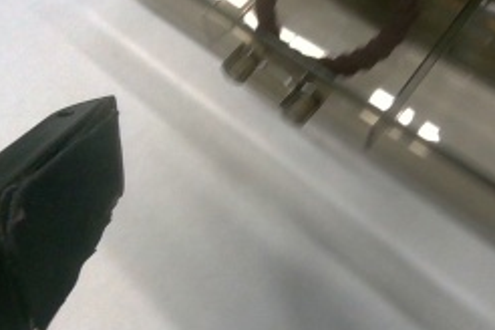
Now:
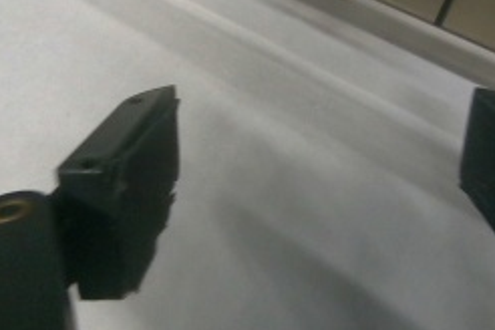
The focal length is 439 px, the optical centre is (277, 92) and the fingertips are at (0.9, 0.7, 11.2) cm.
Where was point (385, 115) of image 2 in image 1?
[338, 208]
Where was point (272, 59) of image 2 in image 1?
[252, 147]
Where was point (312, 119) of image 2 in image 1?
[275, 201]
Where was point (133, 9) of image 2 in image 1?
[153, 91]
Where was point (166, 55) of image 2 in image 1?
[171, 133]
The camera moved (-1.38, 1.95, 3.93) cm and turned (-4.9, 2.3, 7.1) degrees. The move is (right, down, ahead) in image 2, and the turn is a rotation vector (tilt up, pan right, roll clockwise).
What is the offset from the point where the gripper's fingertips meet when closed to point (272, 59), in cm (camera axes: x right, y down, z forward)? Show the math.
Same point in image 1: (252, 147)
Lens distortion: small
With the camera's turn undone = (252, 147) rotated by (4.9, -2.3, -7.1) degrees = (239, 113)
Shift in y = 113 - 59 = 54 px
Pixels from centre = 113 - 92 = 21 px
Depth = (focal length × move down - pixels from centre × move ahead) / shift = (439 × 1.95 - 21 × 3.93) / 54 = (856.05 - 82.53) / 54 = 773.52 / 54 = 14.3 cm
Right of the camera = (x - centre x) × depth / focal length = (272 - 277) × 14.3 / 439 = -0.2 cm
Down from the camera = (y - centre y) × depth / focal length = (59 - 92) × 14.3 / 439 = -1.1 cm
From the fingertips = (right, down, depth) - fingertips = (-0.2, -1.1, 14.3) - (0.9, 0.7, 11.2) = (-1.1, -1.8, 3.1) cm
Between the fingers? no
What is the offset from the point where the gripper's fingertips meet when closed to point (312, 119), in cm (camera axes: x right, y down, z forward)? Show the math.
Same point in image 1: (275, 201)
Lens distortion: small
With the camera's turn undone = (275, 201) rotated by (4.9, -2.3, -7.1) degrees = (269, 163)
Shift in y = 163 - 119 = 44 px
Pixels from centre = 163 - 92 = 71 px
Depth = (focal length × move down - pixels from centre × move ahead) / shift = (439 × 1.95 - 71 × 3.93) / 44 = (856.05 - 279.03) / 44 = 577.02 / 44 = 13.1 cm
Right of the camera = (x - centre x) × depth / focal length = (312 - 277) × 13.1 / 439 = 1.0 cm
Down from the camera = (y - centre y) × depth / focal length = (119 - 92) × 13.1 / 439 = 0.8 cm
From the fingertips = (right, down, depth) - fingertips = (1.0, 0.8, 13.1) - (0.9, 0.7, 11.2) = (0.1, 0.1, 1.9) cm
Between the fingers? no
